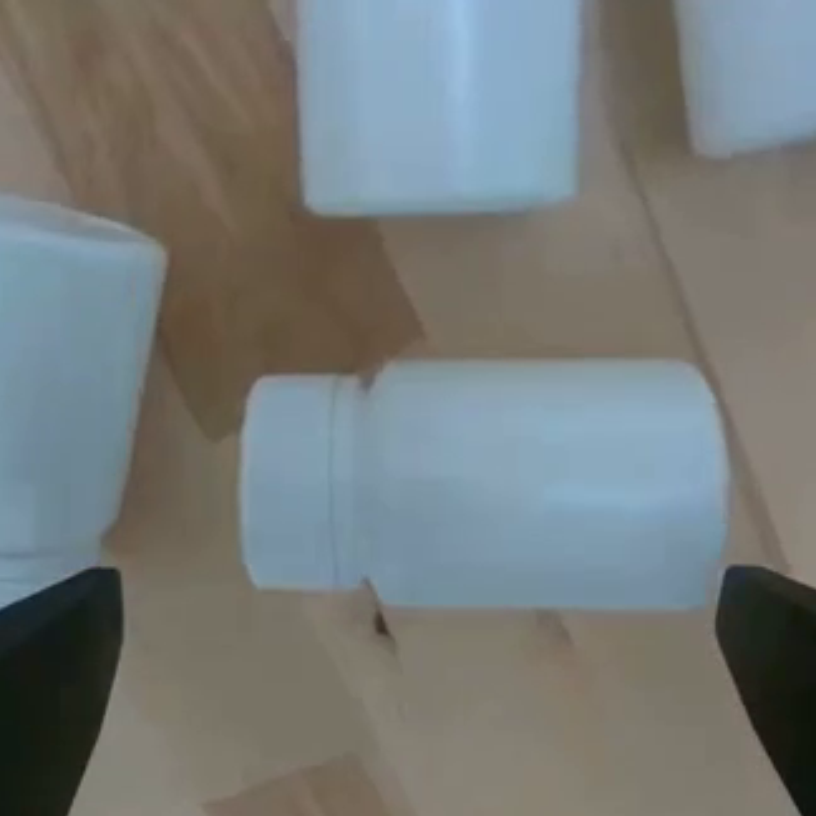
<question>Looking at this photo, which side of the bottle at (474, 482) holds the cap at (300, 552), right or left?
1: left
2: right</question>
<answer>1</answer>
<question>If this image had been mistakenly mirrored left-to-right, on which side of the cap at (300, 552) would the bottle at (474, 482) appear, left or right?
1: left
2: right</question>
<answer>1</answer>
